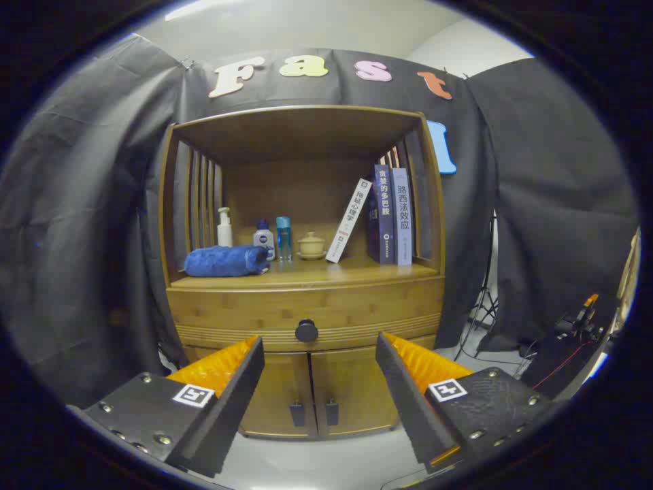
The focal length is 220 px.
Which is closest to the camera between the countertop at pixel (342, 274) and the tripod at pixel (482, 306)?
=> countertop
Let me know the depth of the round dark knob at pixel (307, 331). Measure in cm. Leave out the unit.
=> 33.2
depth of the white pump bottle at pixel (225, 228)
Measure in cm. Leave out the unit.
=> 58.5
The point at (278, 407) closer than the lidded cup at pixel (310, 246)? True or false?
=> True
